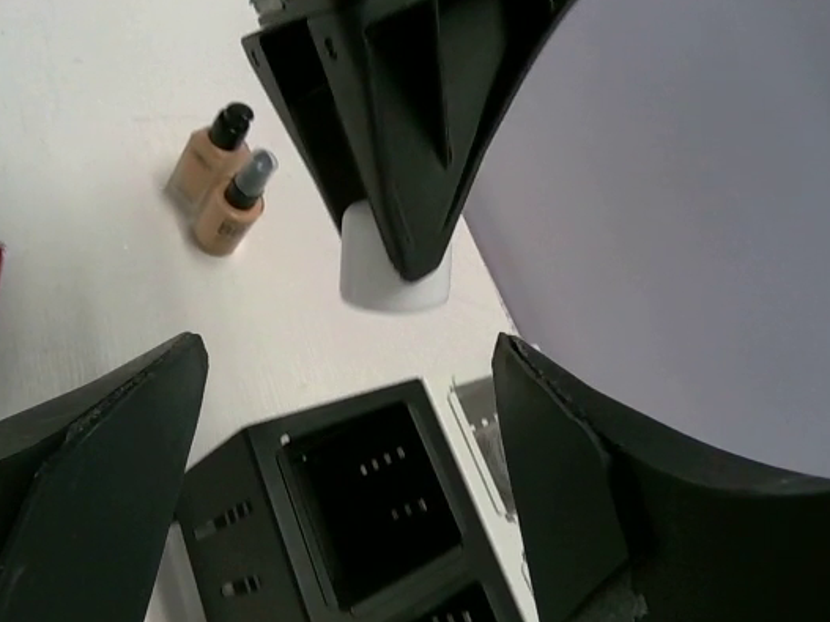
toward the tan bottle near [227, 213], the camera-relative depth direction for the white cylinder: farther
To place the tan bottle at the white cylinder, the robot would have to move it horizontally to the right in the image.
